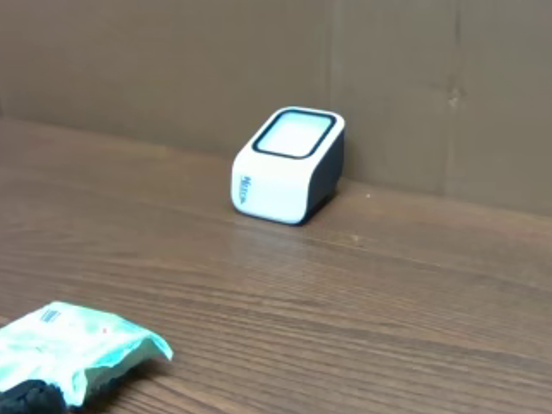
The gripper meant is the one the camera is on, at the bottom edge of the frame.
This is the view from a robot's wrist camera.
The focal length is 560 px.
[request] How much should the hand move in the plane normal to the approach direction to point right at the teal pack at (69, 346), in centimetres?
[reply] 17.7 to the left, 15.0 down
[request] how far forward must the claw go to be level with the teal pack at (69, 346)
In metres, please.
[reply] 0.204
